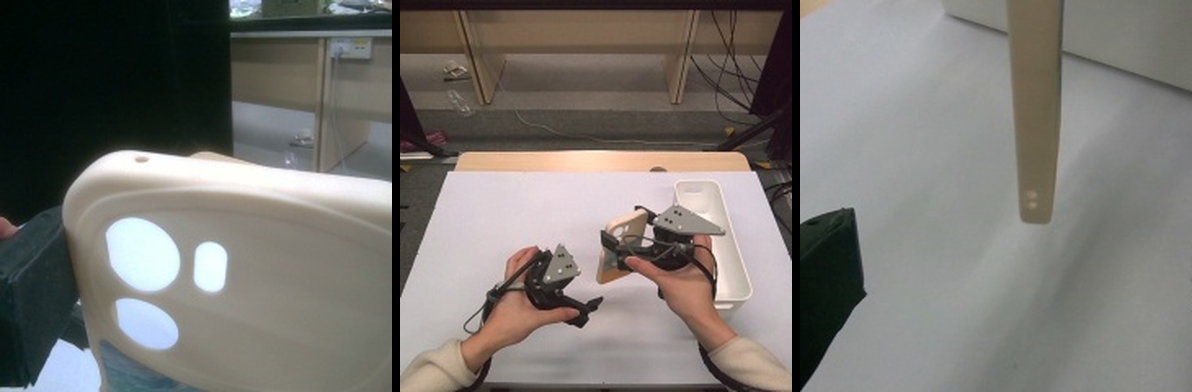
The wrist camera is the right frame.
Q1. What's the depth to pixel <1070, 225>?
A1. 0.202 meters

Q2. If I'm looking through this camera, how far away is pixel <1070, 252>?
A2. 0.193 meters

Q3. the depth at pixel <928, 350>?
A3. 0.170 meters

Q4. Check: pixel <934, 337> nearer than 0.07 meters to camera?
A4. no

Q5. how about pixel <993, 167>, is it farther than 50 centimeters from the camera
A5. no

